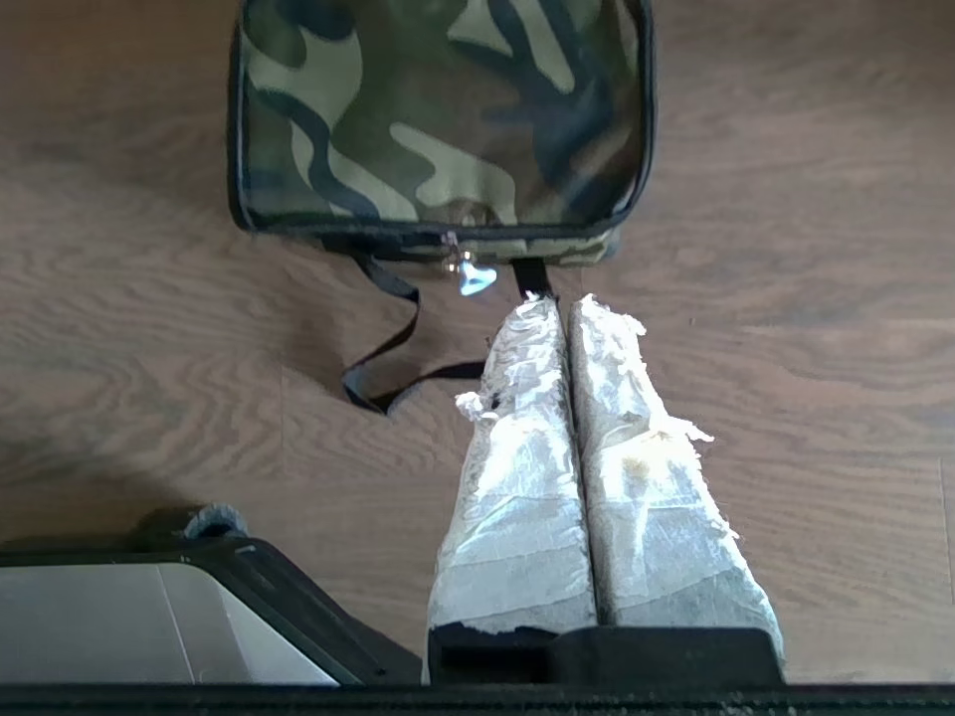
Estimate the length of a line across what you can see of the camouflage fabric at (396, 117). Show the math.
Physical size ~ 30.2 cm
Edges: (233, 117), (644, 117)
Size in pixels = 644 - 233 = 411 px
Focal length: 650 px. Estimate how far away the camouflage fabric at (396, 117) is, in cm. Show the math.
Depth = focal length * physical size / size in pixels = 650 * 30.2 / 411 = 47.8 cm
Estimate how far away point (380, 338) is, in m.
0.632
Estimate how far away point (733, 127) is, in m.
0.617
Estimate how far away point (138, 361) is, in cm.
65.3
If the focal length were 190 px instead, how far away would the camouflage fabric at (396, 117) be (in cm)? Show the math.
Depth = focal length * physical size / size in pixels = 190 * 30.2 / 411 = 14.0 cm
